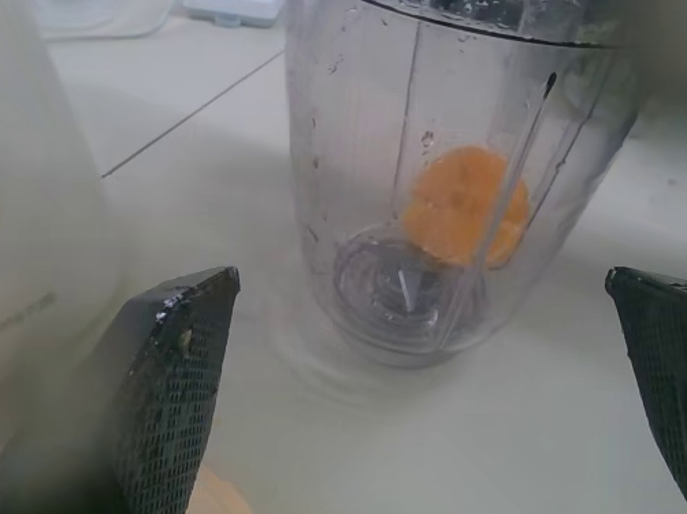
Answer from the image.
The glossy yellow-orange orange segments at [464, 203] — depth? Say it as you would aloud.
fifteen centimetres
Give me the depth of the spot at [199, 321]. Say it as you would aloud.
eight centimetres
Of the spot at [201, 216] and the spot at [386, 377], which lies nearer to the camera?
the spot at [386, 377]
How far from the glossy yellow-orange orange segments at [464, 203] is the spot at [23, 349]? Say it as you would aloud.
eighteen centimetres
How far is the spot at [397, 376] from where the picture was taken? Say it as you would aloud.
twenty-three centimetres
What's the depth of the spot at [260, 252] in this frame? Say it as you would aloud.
twenty-eight centimetres
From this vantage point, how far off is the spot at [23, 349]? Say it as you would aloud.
twenty-two centimetres
